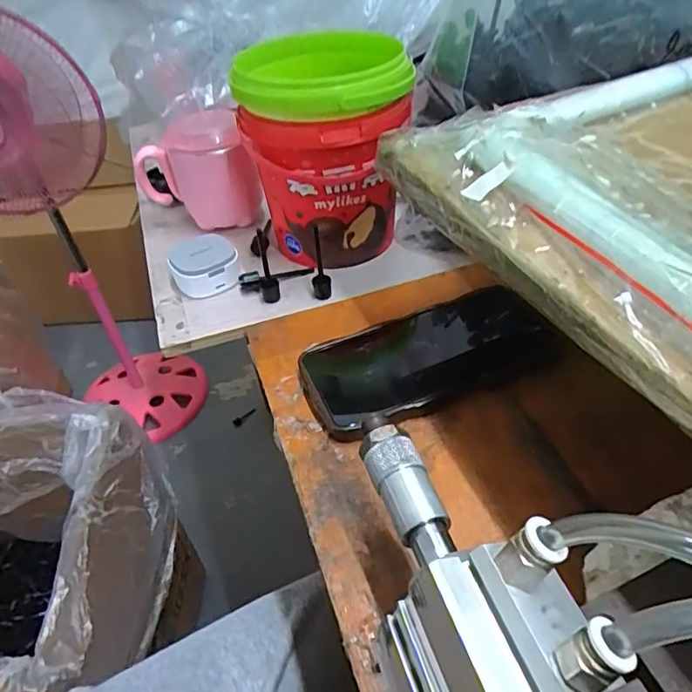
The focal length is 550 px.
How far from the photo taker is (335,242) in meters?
0.445

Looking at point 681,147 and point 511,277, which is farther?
point 681,147

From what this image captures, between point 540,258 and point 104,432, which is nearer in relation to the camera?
point 540,258

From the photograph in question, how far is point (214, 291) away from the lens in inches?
17.91

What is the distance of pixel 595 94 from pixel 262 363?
266 millimetres

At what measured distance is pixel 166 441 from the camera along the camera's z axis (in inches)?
49.43

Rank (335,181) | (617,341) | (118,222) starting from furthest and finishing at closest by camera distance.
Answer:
(118,222), (335,181), (617,341)

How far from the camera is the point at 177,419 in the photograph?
128.0 centimetres

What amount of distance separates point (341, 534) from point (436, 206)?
0.177m

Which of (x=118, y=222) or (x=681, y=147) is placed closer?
(x=681, y=147)

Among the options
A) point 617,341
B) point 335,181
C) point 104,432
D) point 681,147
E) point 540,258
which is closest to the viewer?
point 617,341

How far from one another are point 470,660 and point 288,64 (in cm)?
44.3

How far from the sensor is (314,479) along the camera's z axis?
0.316 metres

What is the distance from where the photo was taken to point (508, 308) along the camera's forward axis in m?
0.532

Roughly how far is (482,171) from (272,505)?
99.4cm

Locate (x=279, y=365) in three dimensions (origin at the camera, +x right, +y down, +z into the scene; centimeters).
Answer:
(-4.7, 1.4, 38.5)

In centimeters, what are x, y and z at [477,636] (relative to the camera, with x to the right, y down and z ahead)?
(3.9, 8.6, 16.4)

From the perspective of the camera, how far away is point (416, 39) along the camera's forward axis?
1.651ft

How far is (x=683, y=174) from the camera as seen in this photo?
26.2cm

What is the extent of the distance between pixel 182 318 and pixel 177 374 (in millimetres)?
970

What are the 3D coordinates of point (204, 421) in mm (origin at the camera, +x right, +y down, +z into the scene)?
(-333, 177, 1297)

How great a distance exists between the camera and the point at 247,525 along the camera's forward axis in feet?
3.716

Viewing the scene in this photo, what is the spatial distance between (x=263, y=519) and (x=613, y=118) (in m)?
1.011
